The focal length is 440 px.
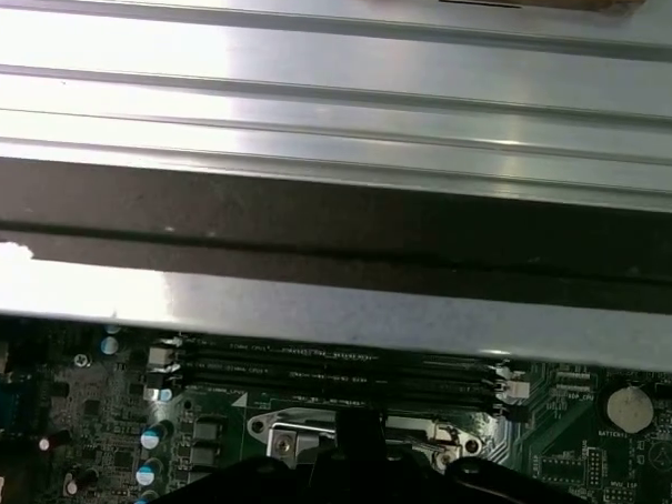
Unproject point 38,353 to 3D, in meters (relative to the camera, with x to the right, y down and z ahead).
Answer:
(-0.133, 0.045, 0.192)

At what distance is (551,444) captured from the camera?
0.194 m

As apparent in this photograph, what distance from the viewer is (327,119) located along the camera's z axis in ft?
0.767

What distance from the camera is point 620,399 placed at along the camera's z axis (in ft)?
0.626

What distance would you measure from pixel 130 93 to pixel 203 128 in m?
0.042

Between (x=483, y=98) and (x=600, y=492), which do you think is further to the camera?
(x=483, y=98)

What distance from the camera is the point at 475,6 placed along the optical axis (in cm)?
23.9

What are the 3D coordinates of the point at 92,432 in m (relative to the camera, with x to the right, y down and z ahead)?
(-0.109, 0.081, 0.194)

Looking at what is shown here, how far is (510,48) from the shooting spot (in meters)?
0.238

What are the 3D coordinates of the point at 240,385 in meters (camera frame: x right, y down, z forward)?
(-0.042, 0.059, 0.194)

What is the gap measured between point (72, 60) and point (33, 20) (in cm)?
3.2

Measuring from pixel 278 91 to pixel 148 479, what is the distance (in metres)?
0.194

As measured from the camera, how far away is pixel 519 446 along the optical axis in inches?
7.64

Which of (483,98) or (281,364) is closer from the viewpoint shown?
(281,364)

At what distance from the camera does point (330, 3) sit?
23.7cm

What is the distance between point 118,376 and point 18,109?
0.493ft

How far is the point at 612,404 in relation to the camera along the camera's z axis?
7.51 inches

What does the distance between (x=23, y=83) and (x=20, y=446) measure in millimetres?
180

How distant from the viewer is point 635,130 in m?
0.238

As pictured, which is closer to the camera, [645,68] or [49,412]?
[49,412]

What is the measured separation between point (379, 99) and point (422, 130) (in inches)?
1.11
